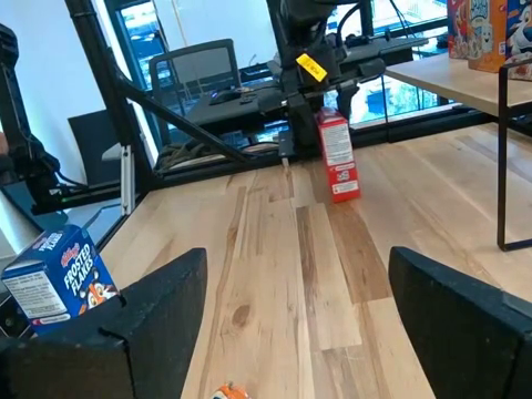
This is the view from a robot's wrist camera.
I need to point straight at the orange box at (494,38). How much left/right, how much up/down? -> Right 24.7 cm, then up 8.5 cm
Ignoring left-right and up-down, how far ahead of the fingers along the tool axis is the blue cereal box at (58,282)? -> 15.8 cm
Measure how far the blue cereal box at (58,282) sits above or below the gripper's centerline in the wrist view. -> Down 11.3 cm
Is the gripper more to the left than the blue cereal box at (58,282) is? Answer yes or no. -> No
